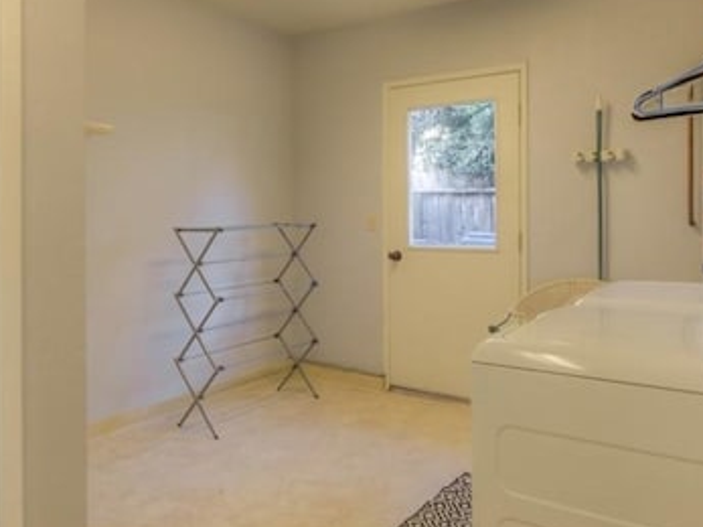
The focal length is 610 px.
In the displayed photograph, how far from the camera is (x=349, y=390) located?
4362 mm

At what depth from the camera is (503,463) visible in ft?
3.70

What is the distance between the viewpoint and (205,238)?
405 cm

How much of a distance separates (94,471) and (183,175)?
1.81 m

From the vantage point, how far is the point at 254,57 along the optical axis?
4.38m

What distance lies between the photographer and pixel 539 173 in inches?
148

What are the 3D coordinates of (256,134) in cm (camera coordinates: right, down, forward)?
(-71, -96, 444)

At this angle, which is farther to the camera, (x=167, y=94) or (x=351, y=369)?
(x=351, y=369)

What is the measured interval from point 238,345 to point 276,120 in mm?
1705

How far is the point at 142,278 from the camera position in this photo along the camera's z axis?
3.66m

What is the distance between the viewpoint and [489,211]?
397 centimetres

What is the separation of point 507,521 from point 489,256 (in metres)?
2.93

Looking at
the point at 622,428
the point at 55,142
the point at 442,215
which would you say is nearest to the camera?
the point at 622,428

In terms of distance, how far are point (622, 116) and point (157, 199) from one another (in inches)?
110

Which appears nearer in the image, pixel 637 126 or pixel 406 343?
pixel 637 126

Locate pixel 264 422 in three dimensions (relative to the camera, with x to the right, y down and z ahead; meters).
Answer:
(-0.52, 0.93, 3.69)

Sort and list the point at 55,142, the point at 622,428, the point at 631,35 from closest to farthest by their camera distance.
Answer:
1. the point at 622,428
2. the point at 55,142
3. the point at 631,35

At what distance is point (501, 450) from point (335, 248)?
3545mm

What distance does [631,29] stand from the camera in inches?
133

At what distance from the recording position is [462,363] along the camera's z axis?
407 cm

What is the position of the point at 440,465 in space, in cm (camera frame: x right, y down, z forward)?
(44, 98, 308)

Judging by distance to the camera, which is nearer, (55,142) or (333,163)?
(55,142)

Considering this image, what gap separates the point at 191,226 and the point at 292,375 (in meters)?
1.41
